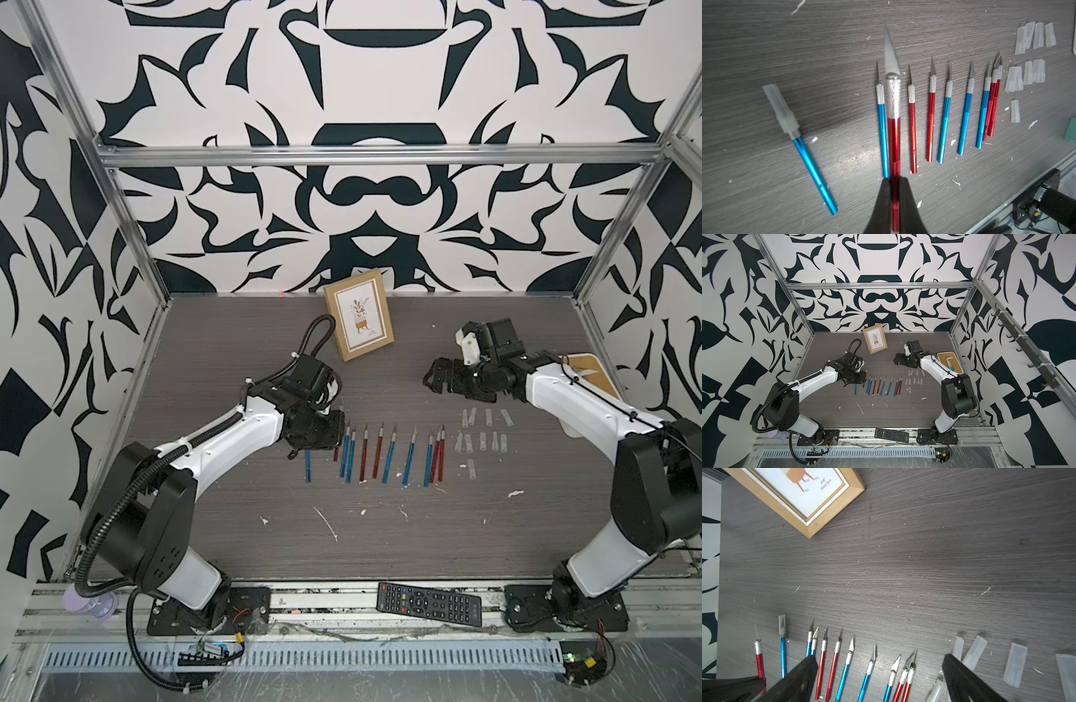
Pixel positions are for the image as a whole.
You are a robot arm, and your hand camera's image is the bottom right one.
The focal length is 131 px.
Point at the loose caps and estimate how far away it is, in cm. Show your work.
Position in the image: (1014, 664)
Opposite edges: (1010, 685), (1020, 644)
Span in the image = √((1020 − 1010)² + (685 − 644)²) = 42 px
Real span ≈ 4.5 cm
Distance from the camera = focal length × real span / span in the image = 131 × 4.5 / 42 = 14.0 cm
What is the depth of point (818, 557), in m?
0.274
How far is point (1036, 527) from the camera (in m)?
0.140
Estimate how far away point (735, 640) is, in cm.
42.0
